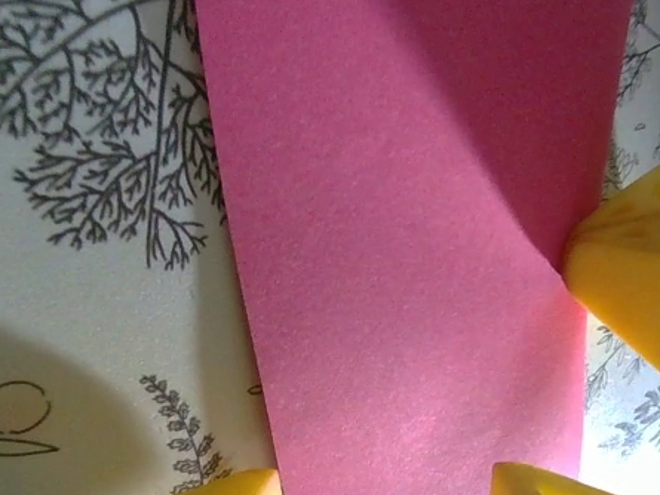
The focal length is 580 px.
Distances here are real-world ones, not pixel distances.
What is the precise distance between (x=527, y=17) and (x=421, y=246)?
0.156 feet

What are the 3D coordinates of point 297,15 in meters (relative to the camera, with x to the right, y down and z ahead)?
(-0.004, -0.032, 0.082)

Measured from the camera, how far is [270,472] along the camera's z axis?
88 millimetres

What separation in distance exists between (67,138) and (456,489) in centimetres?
11.0

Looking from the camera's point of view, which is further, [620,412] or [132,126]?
[620,412]

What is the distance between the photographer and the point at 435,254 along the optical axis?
0.108 m

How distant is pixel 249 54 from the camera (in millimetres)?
79

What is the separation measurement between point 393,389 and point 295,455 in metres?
0.023

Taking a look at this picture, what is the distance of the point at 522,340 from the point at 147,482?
87 mm

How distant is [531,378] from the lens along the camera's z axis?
0.454ft

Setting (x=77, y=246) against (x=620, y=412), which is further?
(x=620, y=412)

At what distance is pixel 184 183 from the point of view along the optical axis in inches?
3.09

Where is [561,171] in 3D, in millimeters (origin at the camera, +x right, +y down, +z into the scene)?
(51, -17, 125)

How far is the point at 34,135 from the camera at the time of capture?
2.65 inches

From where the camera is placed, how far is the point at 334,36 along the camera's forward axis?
0.086 m

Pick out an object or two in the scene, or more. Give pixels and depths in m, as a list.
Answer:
- paper (416,268): 0.107 m

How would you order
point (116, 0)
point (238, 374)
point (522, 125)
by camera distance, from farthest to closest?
1. point (522, 125)
2. point (238, 374)
3. point (116, 0)

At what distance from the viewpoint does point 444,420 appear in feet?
0.399
